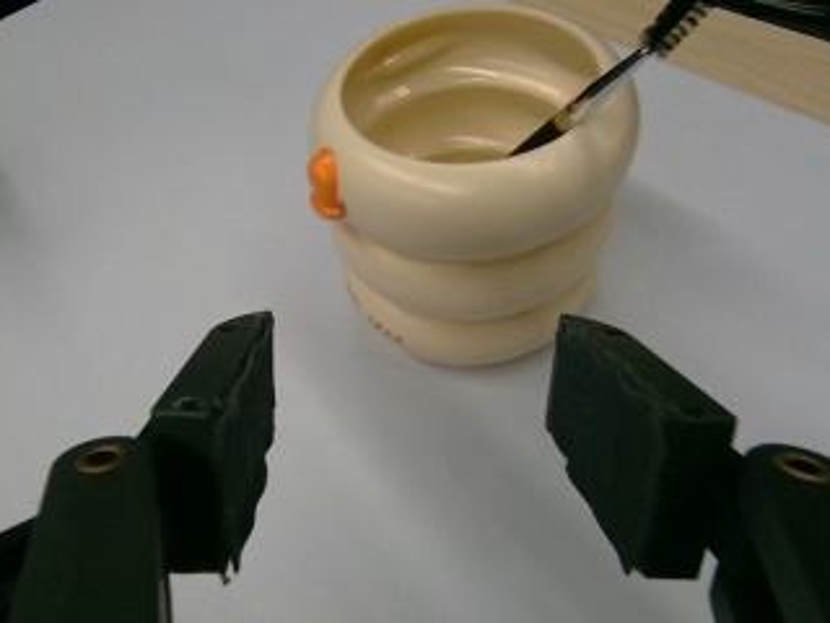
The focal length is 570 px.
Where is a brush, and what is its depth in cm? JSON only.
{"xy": [590, 99], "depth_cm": 15.4}
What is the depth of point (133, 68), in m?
0.39
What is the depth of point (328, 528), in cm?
20.0
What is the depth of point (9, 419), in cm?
25.2
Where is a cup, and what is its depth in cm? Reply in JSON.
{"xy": [475, 195], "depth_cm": 15.4}
